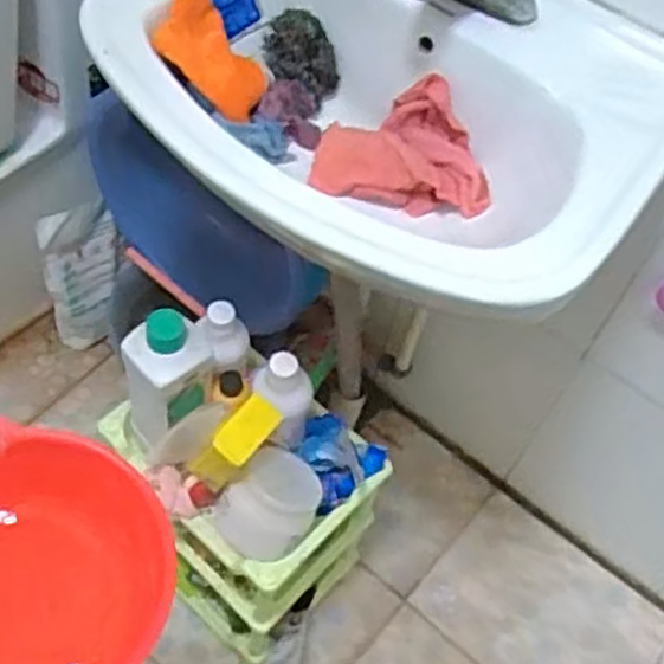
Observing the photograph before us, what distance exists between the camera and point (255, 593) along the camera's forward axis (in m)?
1.126

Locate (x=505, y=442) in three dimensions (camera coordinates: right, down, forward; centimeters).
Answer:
(24.4, 15.6, 138.7)

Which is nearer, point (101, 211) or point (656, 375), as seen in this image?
point (656, 375)

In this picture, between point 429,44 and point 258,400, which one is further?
point 258,400

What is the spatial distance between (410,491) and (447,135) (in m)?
0.694

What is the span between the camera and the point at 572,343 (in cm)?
116.6

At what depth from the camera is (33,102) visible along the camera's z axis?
1.210 metres

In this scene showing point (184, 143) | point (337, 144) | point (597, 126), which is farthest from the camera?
point (337, 144)

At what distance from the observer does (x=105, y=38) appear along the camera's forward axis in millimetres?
746

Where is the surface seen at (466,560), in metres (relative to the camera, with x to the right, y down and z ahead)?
(0.188, 0.328, 1.394)

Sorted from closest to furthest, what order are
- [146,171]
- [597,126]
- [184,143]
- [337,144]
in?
1. [184,143]
2. [597,126]
3. [337,144]
4. [146,171]

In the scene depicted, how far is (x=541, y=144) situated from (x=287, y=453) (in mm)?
419

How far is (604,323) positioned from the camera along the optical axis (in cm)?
111.0

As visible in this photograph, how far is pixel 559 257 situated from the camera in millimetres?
692

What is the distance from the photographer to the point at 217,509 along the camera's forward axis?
1.006 m

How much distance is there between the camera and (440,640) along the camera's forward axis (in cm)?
132.8

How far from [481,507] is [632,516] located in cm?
21.8

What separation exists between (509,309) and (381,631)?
2.555ft

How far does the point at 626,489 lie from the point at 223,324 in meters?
0.629

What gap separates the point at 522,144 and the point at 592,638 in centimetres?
80.0

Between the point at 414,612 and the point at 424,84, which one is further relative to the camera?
the point at 414,612

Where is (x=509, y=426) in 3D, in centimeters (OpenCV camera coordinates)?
(24.5, 13.1, 136.2)

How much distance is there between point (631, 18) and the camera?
0.875 m
